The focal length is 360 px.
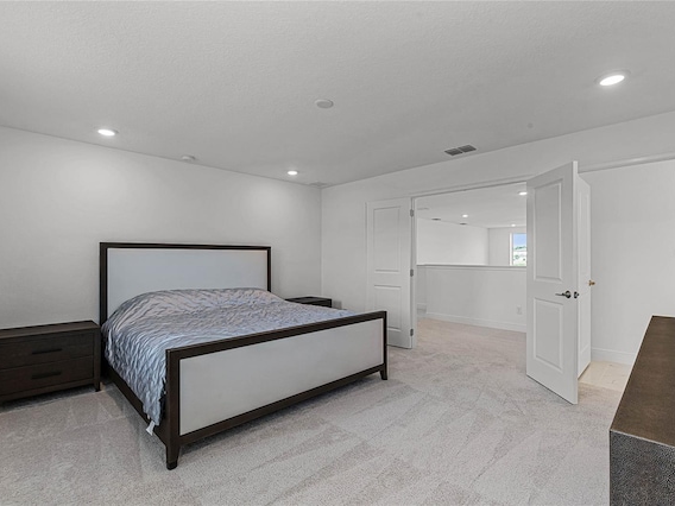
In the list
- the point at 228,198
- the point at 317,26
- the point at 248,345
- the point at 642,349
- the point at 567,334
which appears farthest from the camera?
the point at 228,198

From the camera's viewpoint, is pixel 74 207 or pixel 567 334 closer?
pixel 567 334

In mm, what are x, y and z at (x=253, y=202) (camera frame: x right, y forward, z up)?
(-1180, 5121, 711)

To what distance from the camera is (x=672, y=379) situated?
778 millimetres

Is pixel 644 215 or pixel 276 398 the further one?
pixel 644 215

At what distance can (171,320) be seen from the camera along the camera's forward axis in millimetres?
3387

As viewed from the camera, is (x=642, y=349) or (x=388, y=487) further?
(x=388, y=487)

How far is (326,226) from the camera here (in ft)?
19.5

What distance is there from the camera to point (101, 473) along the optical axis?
2050 millimetres

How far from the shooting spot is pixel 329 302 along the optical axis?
5.40 m

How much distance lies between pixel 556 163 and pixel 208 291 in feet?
12.8

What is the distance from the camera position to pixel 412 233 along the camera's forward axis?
4898mm

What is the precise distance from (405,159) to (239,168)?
2.12m

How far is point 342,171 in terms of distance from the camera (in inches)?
193

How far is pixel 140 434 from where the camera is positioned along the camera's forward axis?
2505 mm

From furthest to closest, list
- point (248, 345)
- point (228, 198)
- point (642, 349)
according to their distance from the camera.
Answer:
point (228, 198) → point (248, 345) → point (642, 349)

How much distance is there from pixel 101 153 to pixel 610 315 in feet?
19.4

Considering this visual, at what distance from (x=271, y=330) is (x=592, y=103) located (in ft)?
9.73

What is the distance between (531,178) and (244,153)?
9.93 ft

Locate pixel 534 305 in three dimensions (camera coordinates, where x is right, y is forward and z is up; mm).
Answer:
(1920, 3568, -516)

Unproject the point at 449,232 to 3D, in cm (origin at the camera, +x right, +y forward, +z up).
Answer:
(323, 1050, 60)

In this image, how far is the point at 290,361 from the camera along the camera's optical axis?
2.79m

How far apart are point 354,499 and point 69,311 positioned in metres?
3.32
